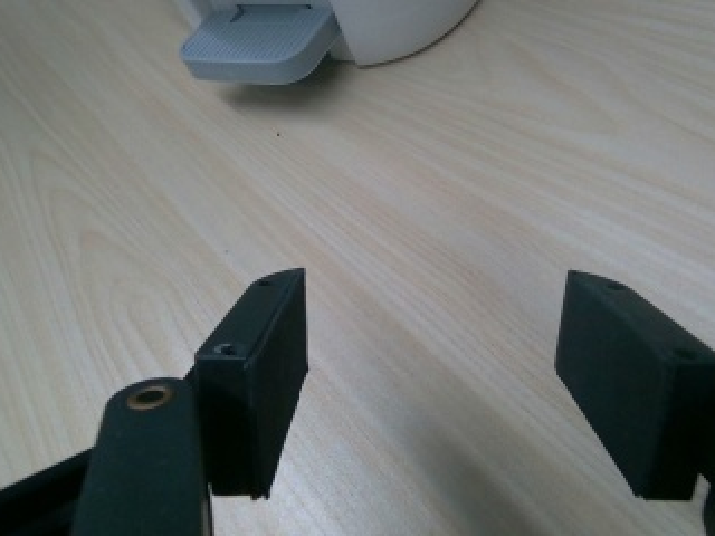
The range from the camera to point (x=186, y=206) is 0.21m.
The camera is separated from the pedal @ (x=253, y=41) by 0.20m.
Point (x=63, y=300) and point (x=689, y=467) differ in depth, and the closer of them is point (x=689, y=467).
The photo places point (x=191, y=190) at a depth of 0.21m.
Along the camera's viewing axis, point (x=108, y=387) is 0.17m out.
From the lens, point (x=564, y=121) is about 0.17m away.
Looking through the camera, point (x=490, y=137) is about 0.18m away.
